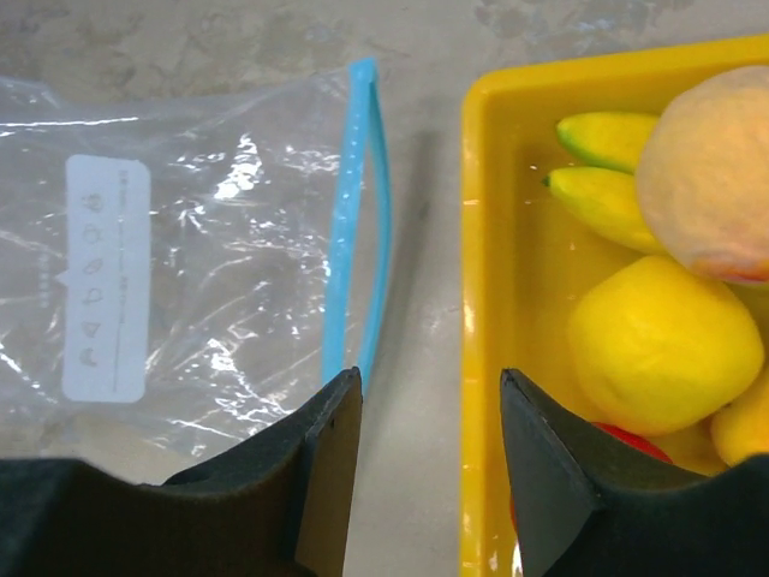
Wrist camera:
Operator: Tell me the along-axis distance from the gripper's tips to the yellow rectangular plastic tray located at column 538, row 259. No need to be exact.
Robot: 13 cm
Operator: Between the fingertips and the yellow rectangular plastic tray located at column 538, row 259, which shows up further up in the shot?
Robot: the yellow rectangular plastic tray located at column 538, row 259
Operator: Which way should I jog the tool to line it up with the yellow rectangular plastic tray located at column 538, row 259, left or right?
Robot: right
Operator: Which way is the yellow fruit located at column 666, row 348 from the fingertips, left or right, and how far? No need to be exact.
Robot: right 9 cm
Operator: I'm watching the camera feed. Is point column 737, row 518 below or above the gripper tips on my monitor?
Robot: below
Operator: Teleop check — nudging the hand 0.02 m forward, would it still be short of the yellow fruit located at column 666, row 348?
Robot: yes
